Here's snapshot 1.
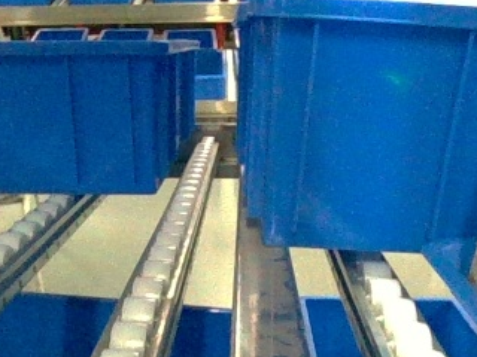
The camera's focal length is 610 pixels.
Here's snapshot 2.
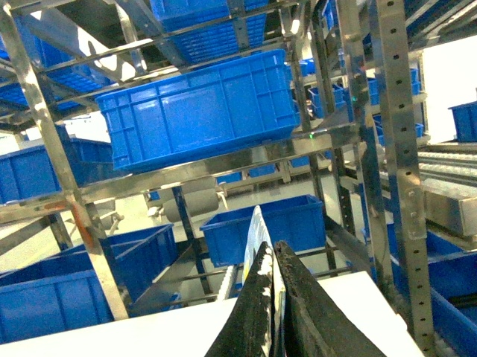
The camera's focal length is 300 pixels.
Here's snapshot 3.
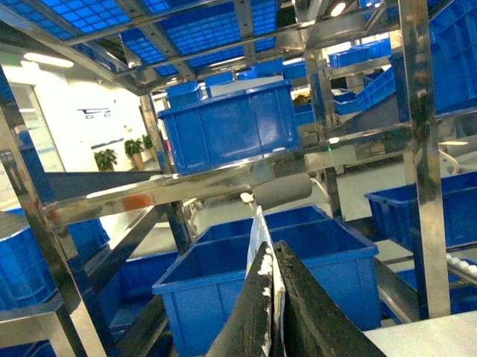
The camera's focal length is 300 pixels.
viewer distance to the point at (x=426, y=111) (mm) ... 438
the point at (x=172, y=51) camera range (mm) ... 880
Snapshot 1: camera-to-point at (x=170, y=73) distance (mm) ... 773
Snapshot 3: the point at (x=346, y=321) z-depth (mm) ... 67
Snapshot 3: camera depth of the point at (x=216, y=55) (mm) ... 984
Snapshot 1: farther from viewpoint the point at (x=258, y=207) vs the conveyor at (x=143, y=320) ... point at (x=258, y=207)
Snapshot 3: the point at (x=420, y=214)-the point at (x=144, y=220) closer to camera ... point at (x=420, y=214)
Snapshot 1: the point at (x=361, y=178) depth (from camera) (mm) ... 425
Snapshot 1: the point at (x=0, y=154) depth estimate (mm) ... 679
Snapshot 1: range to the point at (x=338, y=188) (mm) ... 427
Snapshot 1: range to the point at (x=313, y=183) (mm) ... 426
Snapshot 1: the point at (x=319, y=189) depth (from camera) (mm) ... 427
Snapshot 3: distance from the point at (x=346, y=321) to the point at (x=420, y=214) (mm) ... 492
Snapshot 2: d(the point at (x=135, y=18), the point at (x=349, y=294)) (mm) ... 787
